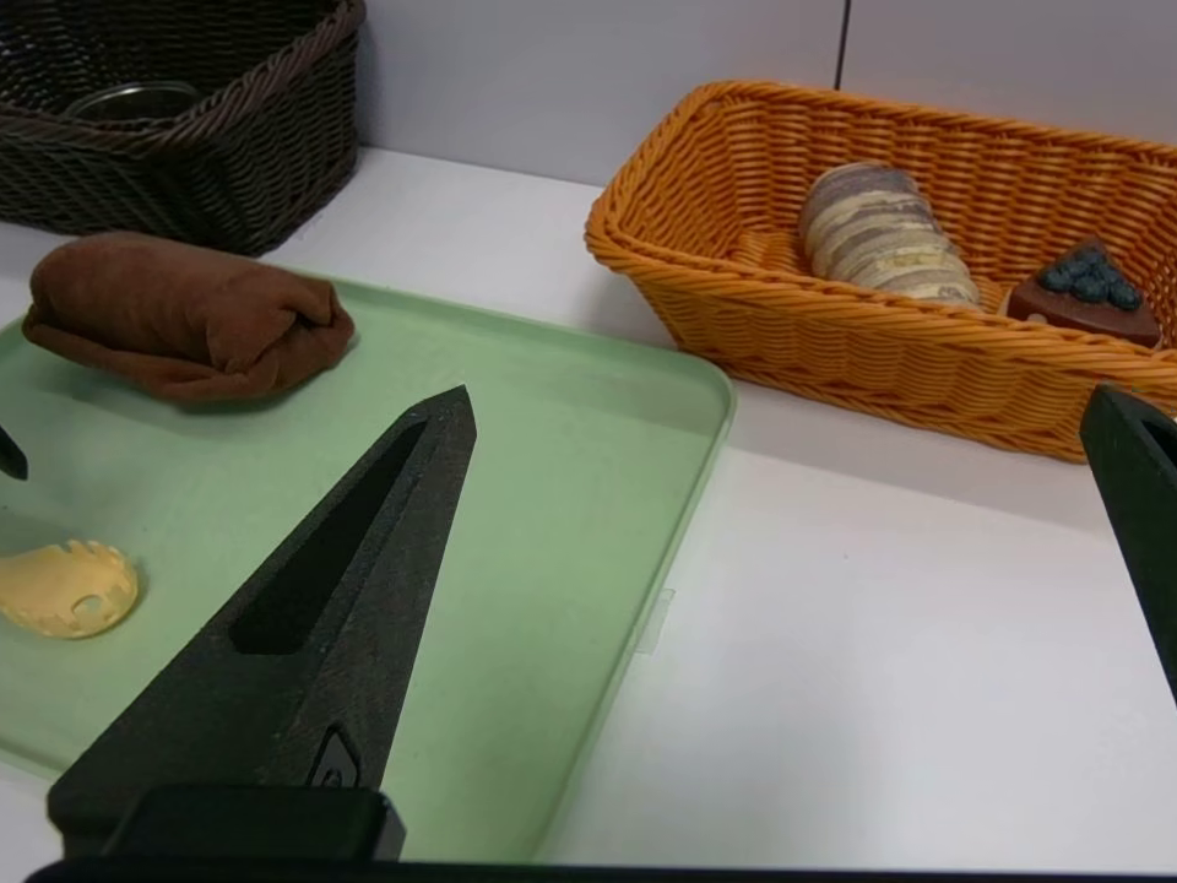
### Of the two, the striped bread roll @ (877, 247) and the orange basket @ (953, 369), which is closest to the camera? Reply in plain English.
In this photo, of the striped bread roll @ (877, 247) and the orange basket @ (953, 369), the one closer to the camera is the orange basket.

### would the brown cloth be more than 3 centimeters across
Yes.

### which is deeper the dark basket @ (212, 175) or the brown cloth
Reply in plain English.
Between the dark basket @ (212, 175) and the brown cloth, the more distant from the lens is the dark basket.

